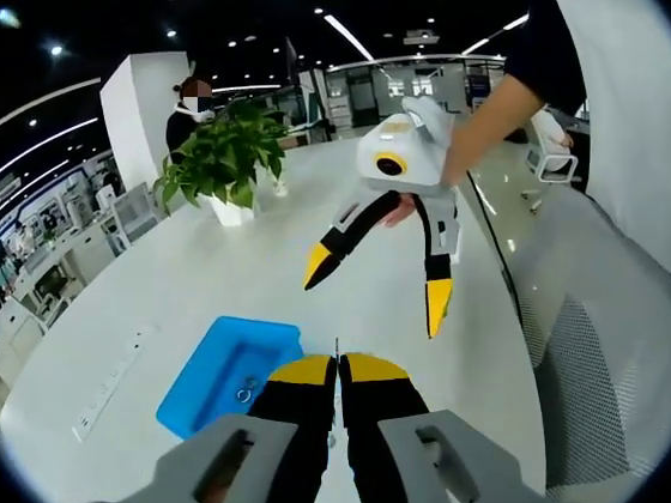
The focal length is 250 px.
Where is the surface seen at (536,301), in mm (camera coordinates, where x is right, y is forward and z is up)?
(264, 251, -69)

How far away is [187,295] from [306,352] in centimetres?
29.9

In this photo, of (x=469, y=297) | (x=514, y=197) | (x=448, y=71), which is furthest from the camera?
(x=448, y=71)

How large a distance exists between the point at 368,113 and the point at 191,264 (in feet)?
18.85

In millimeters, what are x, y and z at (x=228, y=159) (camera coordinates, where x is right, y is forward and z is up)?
(-235, 490, 198)

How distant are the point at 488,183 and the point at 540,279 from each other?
8.839ft

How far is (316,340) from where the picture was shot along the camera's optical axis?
307 millimetres

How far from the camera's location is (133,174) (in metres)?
2.39

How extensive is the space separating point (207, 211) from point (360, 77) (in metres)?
5.49

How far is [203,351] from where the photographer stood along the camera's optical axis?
25.9 cm

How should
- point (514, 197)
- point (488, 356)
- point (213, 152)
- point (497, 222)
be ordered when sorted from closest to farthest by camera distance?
point (488, 356) → point (213, 152) → point (497, 222) → point (514, 197)

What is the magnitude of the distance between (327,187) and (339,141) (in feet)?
3.06

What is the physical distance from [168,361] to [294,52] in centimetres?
196.7

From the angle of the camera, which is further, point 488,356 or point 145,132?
point 145,132

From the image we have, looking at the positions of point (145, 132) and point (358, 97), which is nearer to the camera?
point (145, 132)

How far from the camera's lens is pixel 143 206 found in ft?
6.28

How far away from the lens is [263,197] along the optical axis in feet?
2.80

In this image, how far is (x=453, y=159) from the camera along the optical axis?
239 mm

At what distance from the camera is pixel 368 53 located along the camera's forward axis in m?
4.33

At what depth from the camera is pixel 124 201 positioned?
1682 millimetres

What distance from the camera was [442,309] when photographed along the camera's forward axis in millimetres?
184

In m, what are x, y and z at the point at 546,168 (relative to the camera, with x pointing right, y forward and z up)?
(1.681, 1.395, 0.635)
